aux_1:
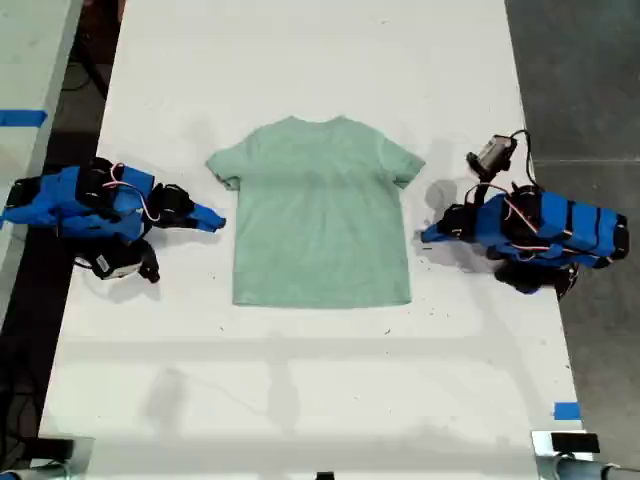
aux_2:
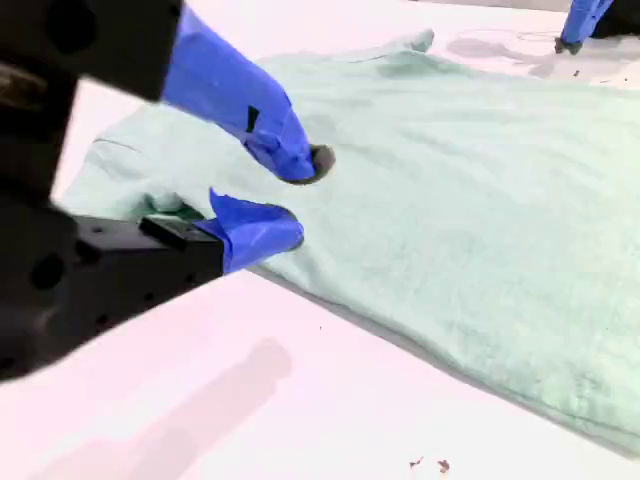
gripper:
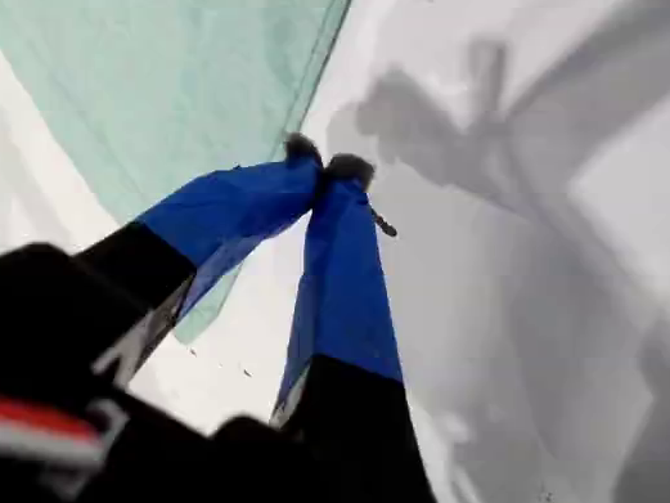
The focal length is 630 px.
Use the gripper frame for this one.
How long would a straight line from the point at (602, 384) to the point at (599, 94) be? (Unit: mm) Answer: It comes to 73 mm.
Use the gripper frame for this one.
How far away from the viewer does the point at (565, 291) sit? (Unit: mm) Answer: Approximately 163 mm.
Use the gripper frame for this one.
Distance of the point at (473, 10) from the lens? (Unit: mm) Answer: Approximately 151 mm.
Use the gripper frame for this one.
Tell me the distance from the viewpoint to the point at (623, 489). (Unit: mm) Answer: 171 mm, roughly.
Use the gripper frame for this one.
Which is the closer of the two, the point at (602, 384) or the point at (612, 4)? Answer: The point at (612, 4) is the nearer one.
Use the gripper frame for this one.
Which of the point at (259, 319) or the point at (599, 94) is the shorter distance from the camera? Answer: Looks like the point at (599, 94).
